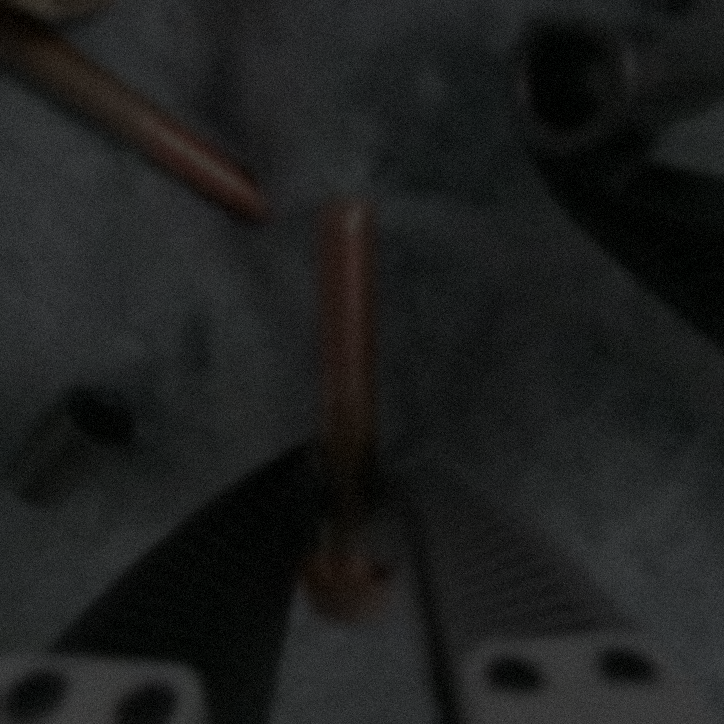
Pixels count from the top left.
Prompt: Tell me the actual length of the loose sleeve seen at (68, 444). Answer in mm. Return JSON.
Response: {"result_mm": 38}

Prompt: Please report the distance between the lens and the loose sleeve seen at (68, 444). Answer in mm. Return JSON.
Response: {"result_mm": 172}

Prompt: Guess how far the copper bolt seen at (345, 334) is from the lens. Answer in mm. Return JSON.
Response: {"result_mm": 125}

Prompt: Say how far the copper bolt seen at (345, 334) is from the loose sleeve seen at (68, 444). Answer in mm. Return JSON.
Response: {"result_mm": 88}

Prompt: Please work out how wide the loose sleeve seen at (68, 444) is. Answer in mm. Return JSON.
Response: {"result_mm": 18}

